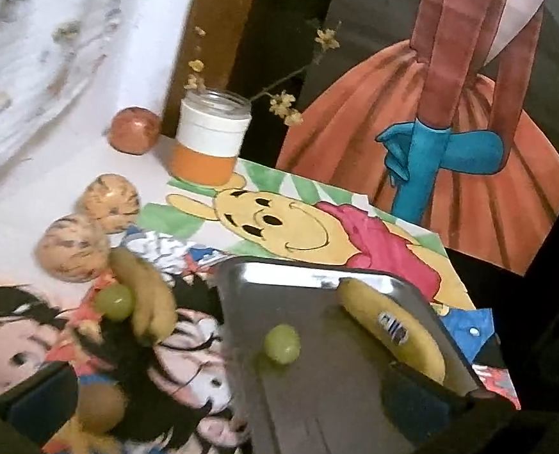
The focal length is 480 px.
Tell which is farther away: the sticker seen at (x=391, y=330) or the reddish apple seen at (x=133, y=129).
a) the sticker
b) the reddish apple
b

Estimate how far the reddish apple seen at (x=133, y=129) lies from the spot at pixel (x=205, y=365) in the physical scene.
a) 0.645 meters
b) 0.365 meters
b

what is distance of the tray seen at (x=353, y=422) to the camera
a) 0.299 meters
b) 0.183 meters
a

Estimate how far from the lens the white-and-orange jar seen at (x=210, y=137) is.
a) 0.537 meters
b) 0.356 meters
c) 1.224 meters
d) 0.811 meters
a

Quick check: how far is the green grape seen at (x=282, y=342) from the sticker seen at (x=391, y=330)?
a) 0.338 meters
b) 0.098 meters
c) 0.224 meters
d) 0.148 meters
b

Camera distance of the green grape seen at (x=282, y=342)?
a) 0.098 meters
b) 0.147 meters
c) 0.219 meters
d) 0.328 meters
d

